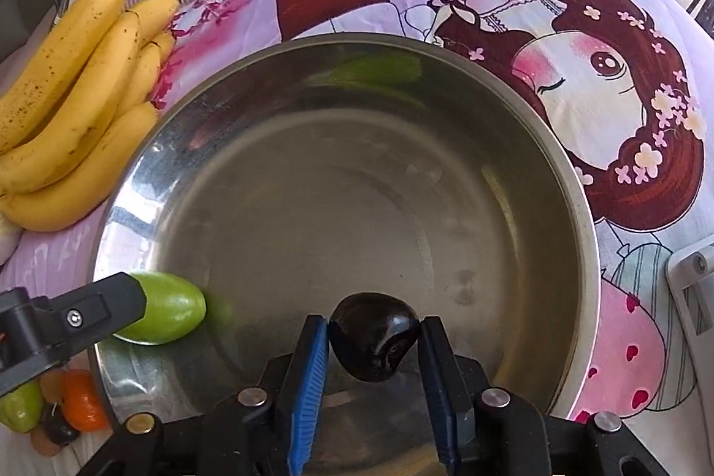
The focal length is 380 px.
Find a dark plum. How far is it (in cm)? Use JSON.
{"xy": [376, 334], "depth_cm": 10.5}
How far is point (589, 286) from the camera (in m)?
0.108
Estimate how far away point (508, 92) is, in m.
0.138
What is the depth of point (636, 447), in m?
0.053
